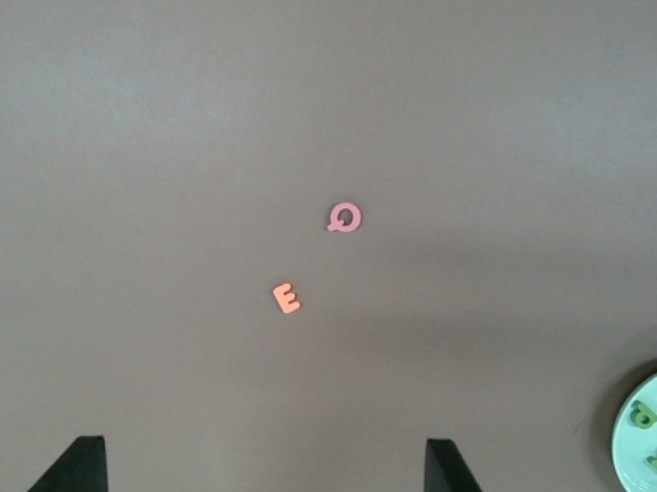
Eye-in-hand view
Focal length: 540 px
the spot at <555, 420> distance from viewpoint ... 65.0 cm.
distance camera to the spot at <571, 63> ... 59.0 cm.
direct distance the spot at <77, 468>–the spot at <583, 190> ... 60.4 cm.
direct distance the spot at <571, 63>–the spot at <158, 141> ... 44.8 cm.
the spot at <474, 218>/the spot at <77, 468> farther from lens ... The spot at <474, 218>.
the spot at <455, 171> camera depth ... 60.2 cm.
